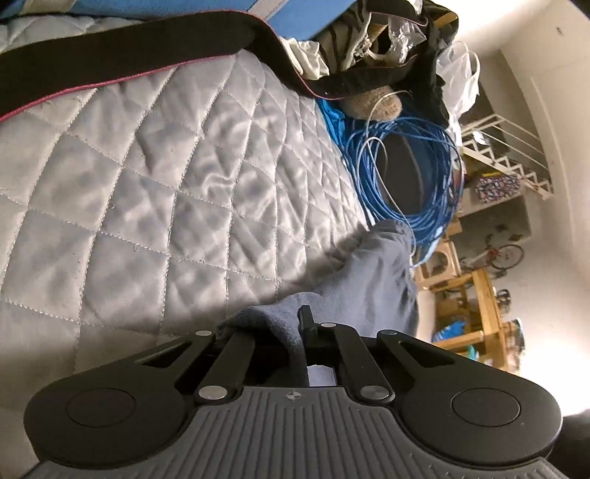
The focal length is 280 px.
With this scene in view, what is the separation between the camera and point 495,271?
9.367 feet

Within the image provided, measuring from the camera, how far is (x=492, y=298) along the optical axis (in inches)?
85.41

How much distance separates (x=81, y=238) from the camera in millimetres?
102

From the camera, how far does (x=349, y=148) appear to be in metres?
0.444

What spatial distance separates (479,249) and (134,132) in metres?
4.000

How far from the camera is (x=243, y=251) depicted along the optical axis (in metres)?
0.186

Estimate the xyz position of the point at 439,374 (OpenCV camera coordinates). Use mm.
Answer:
(40, 34, 62)

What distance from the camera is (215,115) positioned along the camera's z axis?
0.186 meters

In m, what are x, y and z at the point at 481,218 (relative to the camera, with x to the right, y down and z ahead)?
(2.569, -0.414, 3.108)

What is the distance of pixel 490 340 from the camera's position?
1810 mm

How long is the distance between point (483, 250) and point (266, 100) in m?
3.886

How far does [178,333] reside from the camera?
12.8 cm

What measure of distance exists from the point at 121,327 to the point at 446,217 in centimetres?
61.0

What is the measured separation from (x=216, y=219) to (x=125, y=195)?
0.209ft

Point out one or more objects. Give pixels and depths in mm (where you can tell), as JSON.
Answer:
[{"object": "brown soft toy", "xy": [388, 109], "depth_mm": 433}, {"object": "fabric", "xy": [280, 328]}, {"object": "quilted bed", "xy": [155, 192], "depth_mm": 146}]

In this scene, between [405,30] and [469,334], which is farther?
[469,334]

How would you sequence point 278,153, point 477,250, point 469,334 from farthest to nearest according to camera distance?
1. point 477,250
2. point 469,334
3. point 278,153

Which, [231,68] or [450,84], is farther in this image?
[450,84]
